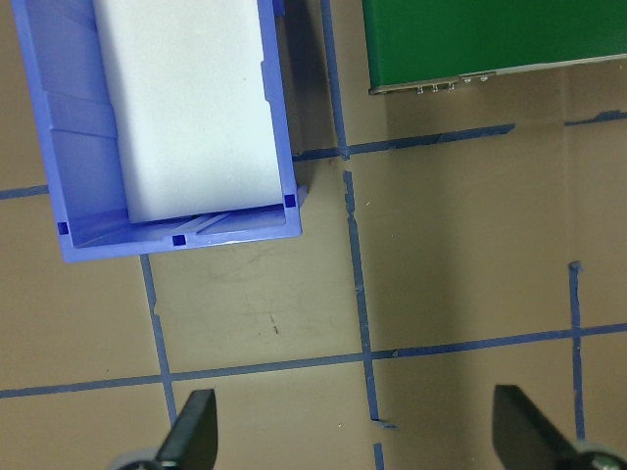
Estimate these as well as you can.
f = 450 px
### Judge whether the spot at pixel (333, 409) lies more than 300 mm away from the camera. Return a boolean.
True

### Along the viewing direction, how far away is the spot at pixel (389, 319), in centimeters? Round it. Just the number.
53

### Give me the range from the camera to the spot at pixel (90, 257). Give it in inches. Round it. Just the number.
15

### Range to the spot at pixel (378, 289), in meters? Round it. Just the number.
0.52

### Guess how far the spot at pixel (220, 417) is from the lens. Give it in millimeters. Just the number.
555

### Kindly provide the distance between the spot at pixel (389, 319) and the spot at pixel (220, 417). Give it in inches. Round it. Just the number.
9

